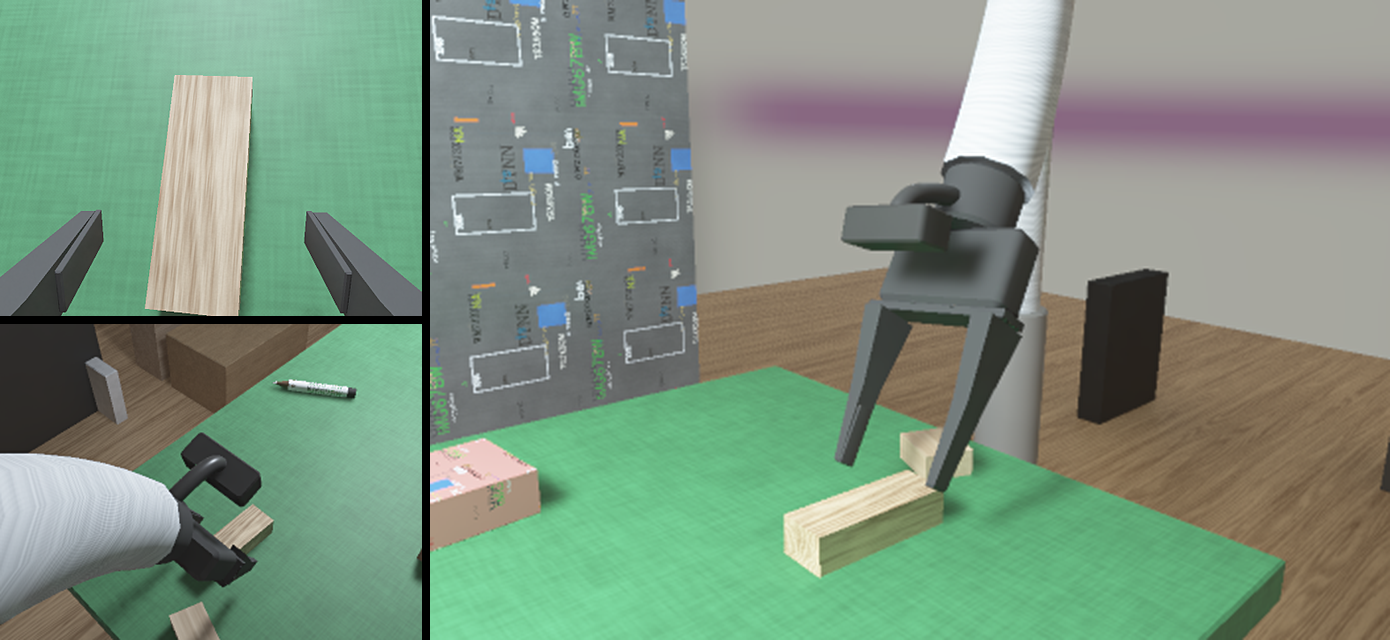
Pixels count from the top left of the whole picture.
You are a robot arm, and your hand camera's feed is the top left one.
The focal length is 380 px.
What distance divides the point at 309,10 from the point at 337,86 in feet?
0.153

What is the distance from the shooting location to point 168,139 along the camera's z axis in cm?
16.0

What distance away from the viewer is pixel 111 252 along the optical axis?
0.569ft

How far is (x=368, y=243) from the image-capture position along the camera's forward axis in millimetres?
164

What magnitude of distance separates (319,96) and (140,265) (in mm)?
117

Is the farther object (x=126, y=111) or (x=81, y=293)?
(x=126, y=111)

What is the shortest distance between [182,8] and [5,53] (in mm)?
103

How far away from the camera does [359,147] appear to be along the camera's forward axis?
0.580 ft

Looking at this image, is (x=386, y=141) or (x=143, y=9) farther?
(x=143, y=9)

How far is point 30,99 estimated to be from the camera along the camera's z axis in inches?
7.95

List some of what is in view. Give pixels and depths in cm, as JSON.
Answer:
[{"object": "block", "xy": [202, 199], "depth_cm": 15.1}]

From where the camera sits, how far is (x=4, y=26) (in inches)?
8.59

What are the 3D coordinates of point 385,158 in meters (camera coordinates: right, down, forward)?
(0.080, 0.000, 0.174)

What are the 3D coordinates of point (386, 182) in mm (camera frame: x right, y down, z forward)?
(78, 11, 171)

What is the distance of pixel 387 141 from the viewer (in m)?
0.176

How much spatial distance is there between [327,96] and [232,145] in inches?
2.42

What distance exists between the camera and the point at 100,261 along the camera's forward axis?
0.173m
